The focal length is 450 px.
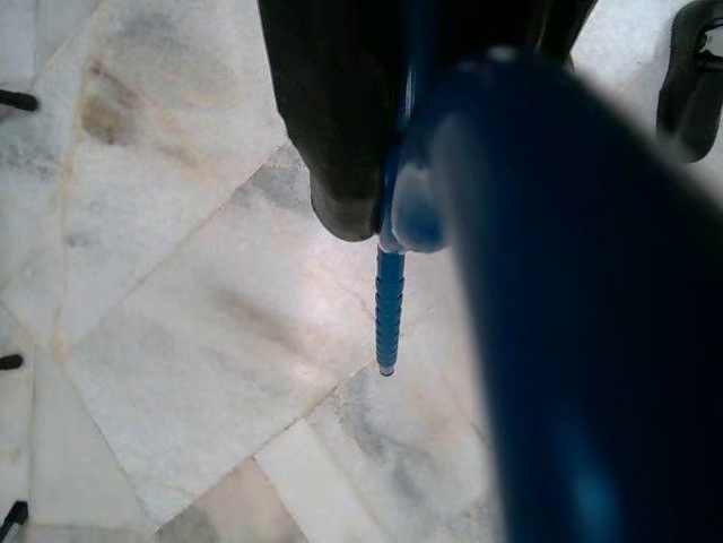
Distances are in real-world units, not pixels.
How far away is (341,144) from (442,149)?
0.02 meters

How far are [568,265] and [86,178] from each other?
2.534 feet

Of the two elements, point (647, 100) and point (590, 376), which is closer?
point (590, 376)

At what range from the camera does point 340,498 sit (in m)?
0.71

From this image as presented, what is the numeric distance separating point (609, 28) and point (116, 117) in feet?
2.25

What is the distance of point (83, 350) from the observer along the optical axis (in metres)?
0.73

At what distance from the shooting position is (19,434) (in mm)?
767

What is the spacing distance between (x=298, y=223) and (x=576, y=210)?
59.4cm

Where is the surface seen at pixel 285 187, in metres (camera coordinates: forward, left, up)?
(0.644, 0.110, 0.130)

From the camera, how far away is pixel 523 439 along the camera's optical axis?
0.272 feet

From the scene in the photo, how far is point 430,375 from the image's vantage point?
2.172 ft

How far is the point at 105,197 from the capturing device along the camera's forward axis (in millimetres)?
680

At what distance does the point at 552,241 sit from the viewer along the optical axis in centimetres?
7.3

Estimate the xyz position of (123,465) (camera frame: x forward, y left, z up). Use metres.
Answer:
(0.750, 0.402, -0.316)

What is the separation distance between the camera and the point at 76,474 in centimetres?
76.5

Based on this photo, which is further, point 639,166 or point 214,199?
point 214,199

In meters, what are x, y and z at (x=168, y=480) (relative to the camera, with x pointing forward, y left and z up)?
(0.743, 0.322, -0.337)

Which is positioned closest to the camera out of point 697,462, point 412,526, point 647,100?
point 697,462

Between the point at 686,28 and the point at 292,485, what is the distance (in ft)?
2.74

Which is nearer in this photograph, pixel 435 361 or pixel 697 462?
pixel 697 462

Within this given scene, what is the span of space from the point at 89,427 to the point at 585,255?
2.867 feet

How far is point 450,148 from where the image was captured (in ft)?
0.26

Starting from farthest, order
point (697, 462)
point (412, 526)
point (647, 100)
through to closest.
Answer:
1. point (412, 526)
2. point (647, 100)
3. point (697, 462)
